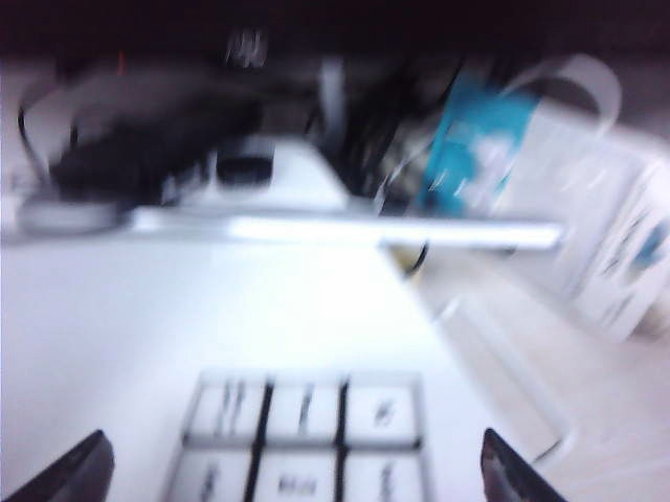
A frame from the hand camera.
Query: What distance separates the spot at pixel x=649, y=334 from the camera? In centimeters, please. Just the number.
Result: 26.9
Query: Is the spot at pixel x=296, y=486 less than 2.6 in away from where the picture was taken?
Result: no
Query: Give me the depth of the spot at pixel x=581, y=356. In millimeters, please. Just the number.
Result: 265
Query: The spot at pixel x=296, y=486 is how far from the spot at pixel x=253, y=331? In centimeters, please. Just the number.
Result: 7.4
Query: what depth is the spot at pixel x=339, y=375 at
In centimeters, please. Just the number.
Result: 19.2
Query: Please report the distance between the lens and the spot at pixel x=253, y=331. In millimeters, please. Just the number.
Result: 214
